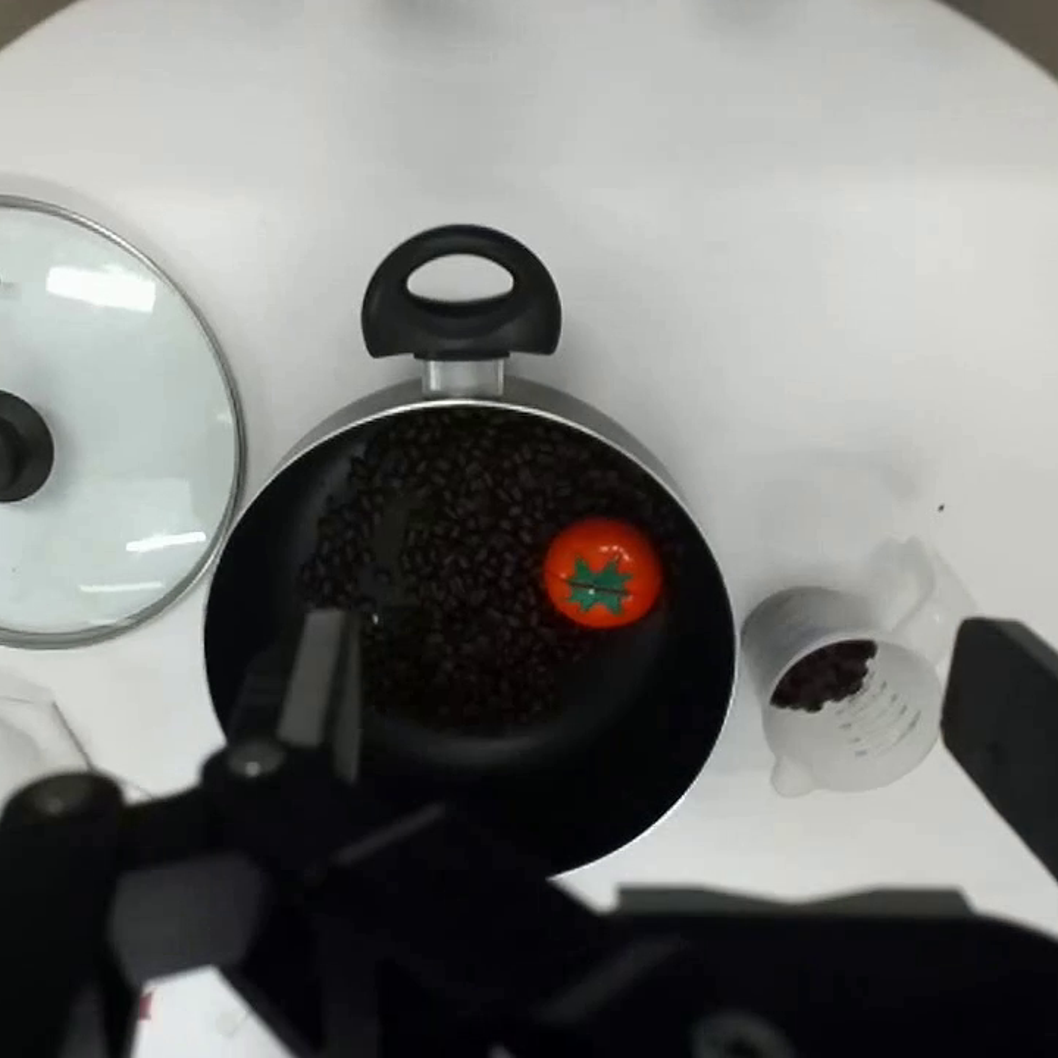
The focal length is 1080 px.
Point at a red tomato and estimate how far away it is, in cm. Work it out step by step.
Location: (603, 573)
Edge pixels: (542, 573), (661, 573)
Size in pixels = 661 - 542 = 119 px
Actual size ≈ 6.1 cm
Depth = focal length × actual size / size in pixels = 1080 × 6.1 / 119 = 55.4 cm
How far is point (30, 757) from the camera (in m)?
0.650
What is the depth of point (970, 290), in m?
0.524
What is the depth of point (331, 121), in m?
0.529
